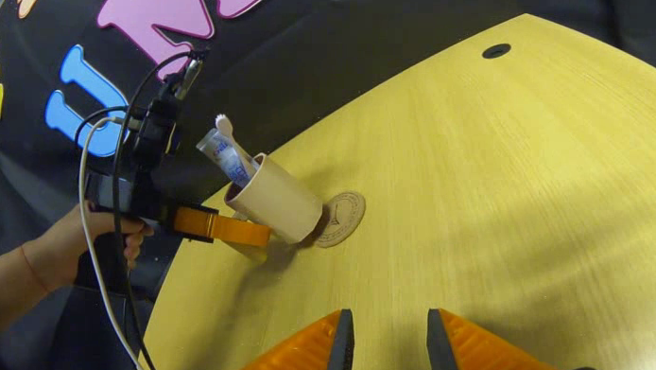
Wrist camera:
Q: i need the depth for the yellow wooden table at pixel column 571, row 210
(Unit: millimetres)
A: 174 mm
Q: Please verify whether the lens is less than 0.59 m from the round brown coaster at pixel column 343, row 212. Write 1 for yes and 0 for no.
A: 1
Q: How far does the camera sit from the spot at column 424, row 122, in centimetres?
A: 40.5 cm
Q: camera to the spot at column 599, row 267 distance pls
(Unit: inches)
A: 5.2 in
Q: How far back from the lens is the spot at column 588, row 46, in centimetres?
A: 25.2 cm
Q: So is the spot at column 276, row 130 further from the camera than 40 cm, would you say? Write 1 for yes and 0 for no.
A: 1
